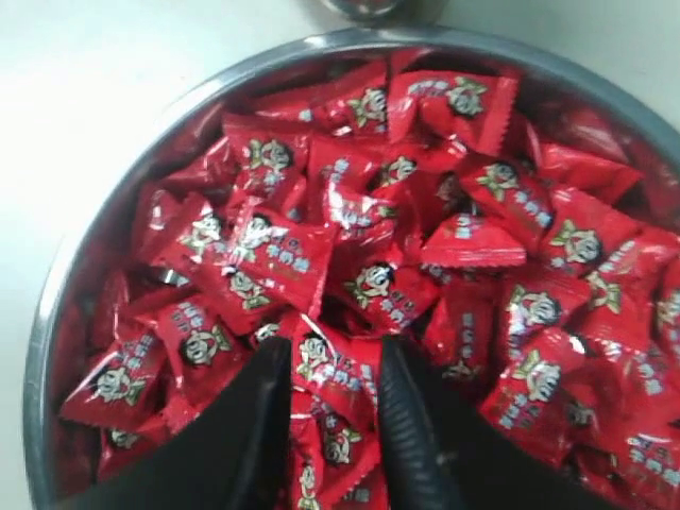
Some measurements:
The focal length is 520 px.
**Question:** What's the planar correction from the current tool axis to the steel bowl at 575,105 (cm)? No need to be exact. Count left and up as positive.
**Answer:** [-8, 5]

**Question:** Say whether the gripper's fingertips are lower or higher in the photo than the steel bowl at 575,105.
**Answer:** lower

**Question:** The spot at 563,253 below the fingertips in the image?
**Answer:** no

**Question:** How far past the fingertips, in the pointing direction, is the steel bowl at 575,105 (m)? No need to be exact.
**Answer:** 0.07

